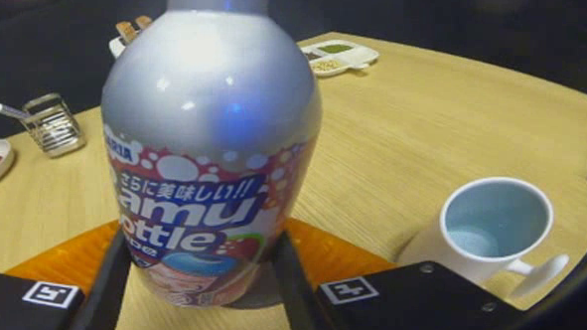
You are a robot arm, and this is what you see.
(1) Quick check: how far is the orange coaster at (62, 259) from the spot at (175, 143)? (in millimetres)
Solution: Roughly 74 mm in a straight line.
(2) What's the depth of the spot at (174, 156) in this frame? (in millimetres)
Solution: Roughly 78 mm.
(3) Report the depth value at the tabletop at (439, 125). (in millimetres)
Solution: 377 mm or so.
(4) How far does the camera sit from the spot at (35, 317)? (in millimetres)
Solution: Approximately 57 mm.
(5) what is distance of the orange coaster at (62, 259) to the camera
(in millimetres)
Solution: Approximately 93 mm.
(6) The tabletop at (439, 125) from the spot at (23, 51), distance? (in millimetres)
Solution: Roughly 826 mm.
(7) Is the spot at (23, 51) farther from the camera than the spot at (276, 112), or is it the other way around?
Solution: The spot at (23, 51), it's more distant.
(8) How far off is the spot at (455, 176) from whoever took this picture? (in millimetres)
Solution: Somewhere near 310 mm.
